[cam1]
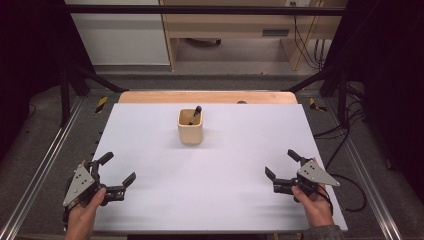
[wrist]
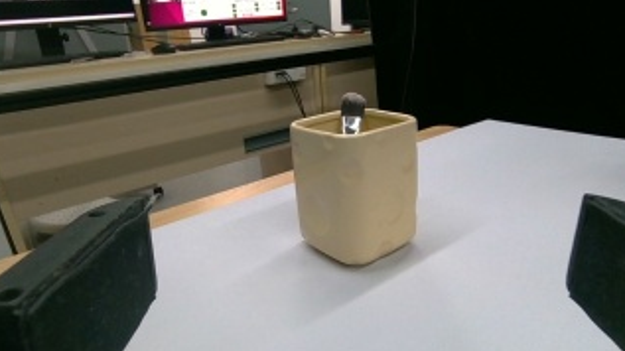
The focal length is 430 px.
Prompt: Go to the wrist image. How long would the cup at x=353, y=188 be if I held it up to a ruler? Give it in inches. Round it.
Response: Probably 6 inches.

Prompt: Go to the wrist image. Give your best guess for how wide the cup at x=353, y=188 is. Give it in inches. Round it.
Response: Roughly 4 inches.

